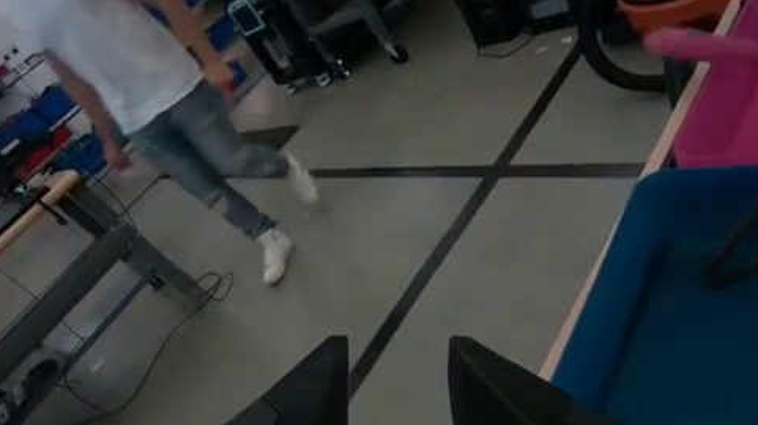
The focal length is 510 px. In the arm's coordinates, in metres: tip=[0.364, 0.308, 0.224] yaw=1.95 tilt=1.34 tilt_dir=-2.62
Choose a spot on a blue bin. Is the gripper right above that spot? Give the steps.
Blue bin: at (738, 222)
Where the gripper would land: below the picture
Gap right in the picture ≈ 0.153 m
Gap up in the picture ≈ 0.201 m
Picture right, in the arm's axes = (cos(yaw), sin(yaw)) = (cos(1.95), sin(1.95)) = (-0.370, 0.929)
Picture up, in the arm's axes = (-sin(yaw), cos(yaw)) = (-0.929, -0.370)
Move = gap right * picture right + gap up * picture up = 0.153 * (-0.370, 0.929) + 0.201 * (-0.929, -0.370) = (-0.243, 0.068) m
New position = tip + move = (0.364, 0.308) + (-0.243, 0.068) = (0.121, 0.376) m
Distance to move = sqrt((-0.243)^2 + 0.068^2) = 0.252 m
Lined up (within 0.02 m)? 0.252 >= 0.02, so no
